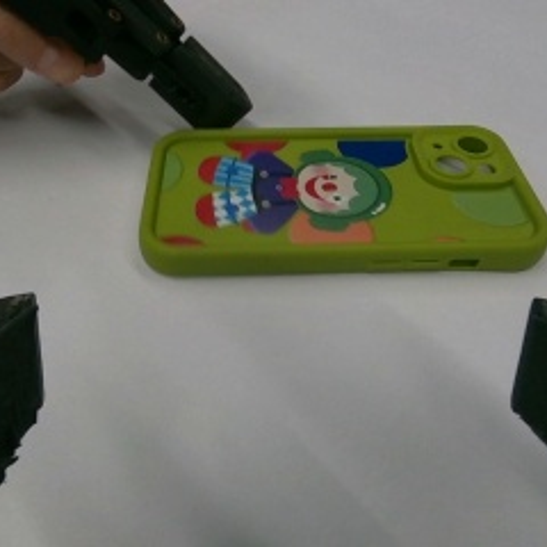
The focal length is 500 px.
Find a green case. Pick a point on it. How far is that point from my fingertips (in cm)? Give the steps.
Where the fingertips would meet: pixel (267, 302), depth ≈ 11.2 cm
Green case: pixel (363, 199), depth ≈ 19.6 cm
Ahead = object depth − fingertip depth = 19.6 − 11.2 = 8.4 cm
Right of the fingertips ≈ 4.5 cm
Down from the fingertips ≈ -3.6 cm
Straight-line distance = √(ahead² + right² + down²) = √(8.4² + 4.5² + (-3.6)²) = 10.2 cm
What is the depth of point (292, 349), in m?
0.166
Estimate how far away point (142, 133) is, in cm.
25.0
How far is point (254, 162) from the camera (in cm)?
21.3
